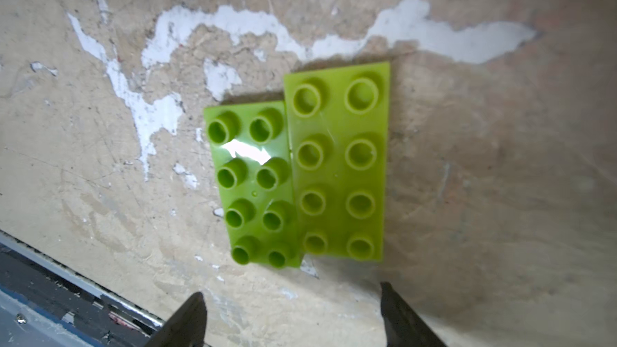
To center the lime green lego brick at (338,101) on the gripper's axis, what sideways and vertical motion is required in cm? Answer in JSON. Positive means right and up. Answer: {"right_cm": 1.3, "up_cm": 7.4}
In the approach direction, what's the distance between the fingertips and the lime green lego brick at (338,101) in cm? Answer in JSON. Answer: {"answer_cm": 1.0}
